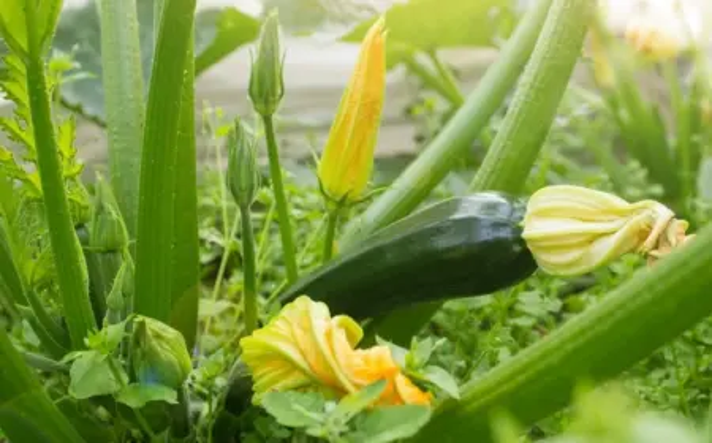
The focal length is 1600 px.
Query: Work out how long the closed bud at (x=356, y=124) is. [centimeters] Roughly is fine. Just the number.
Result: 11
Query: Along its longest axis, how long is the wilted yellow flower at (x=321, y=356)? [centimeters] Roughly is fine. Just the number.
Result: 10
Query: How wide is the dark green zucchini at (x=427, y=260) from the gripper's point of view? [centimeters] Roughly is fine. Just the number.
Result: 5
Query: Hey, how wide's the wilted yellow flower at (x=321, y=356)? [centimeters] Roughly is fine. Just the number.
Result: 4
Query: Which is closer to where the photo was taken from, the closed bud at (x=356, y=124) or the wilted yellow flower at (x=321, y=356)?
Result: wilted yellow flower
